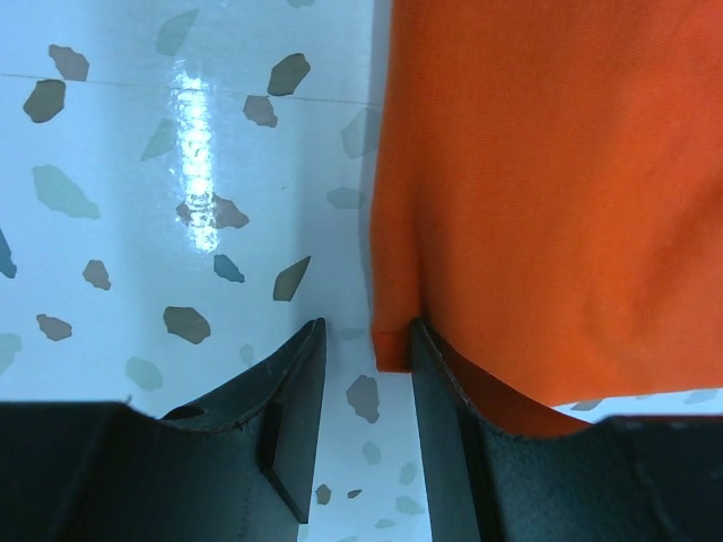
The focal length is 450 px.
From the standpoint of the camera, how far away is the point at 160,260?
0.139m

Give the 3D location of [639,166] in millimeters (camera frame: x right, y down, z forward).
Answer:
(85, -35, 139)

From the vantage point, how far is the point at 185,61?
12.2 cm

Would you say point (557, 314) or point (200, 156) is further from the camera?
point (557, 314)

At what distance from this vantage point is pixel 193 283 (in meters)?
0.143

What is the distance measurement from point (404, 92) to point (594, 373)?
12.1 cm

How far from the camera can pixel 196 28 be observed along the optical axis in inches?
4.70

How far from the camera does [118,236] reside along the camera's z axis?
135mm

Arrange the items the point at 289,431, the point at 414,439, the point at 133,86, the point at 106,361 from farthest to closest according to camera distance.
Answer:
1. the point at 414,439
2. the point at 106,361
3. the point at 133,86
4. the point at 289,431

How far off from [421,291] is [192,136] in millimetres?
85

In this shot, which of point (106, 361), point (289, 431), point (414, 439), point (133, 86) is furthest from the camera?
point (414, 439)

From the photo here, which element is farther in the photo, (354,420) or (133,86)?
(354,420)

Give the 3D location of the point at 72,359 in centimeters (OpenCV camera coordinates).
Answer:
(-10.0, 2.7, 14.7)

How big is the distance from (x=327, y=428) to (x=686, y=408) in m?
0.147

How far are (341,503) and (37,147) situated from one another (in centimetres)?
16.3

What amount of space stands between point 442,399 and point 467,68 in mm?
91

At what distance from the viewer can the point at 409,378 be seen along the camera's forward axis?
163 millimetres

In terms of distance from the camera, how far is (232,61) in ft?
0.403

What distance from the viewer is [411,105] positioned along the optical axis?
12.6cm

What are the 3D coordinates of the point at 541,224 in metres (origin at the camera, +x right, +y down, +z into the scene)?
(0.055, -0.017, 0.142)

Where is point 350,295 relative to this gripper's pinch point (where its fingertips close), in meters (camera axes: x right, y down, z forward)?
(-0.005, -0.012, 0.000)

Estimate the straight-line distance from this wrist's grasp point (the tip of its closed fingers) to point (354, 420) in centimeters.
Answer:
4.0

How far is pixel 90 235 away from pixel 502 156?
5.01 inches

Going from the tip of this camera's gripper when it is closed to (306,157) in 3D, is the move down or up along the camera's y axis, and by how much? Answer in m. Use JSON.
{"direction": "up", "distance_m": 0.054}

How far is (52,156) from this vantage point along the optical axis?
126 millimetres

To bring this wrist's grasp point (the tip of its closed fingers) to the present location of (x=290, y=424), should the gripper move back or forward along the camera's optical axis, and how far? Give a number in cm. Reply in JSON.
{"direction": "back", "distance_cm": 6.4}

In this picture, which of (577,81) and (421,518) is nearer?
(577,81)
